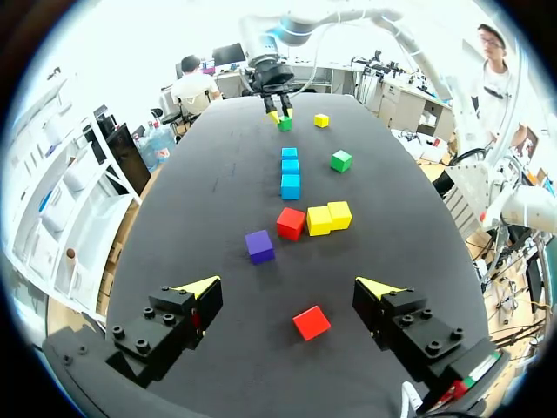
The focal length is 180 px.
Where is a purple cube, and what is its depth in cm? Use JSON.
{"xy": [258, 241], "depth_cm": 23.0}
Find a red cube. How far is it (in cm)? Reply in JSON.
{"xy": [291, 219], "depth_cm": 25.1}
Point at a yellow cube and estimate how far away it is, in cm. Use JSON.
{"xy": [319, 222], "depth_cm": 24.6}
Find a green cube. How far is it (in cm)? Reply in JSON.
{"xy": [341, 160], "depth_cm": 33.6}
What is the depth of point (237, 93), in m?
2.401
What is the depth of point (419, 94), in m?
1.286
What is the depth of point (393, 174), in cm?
35.8
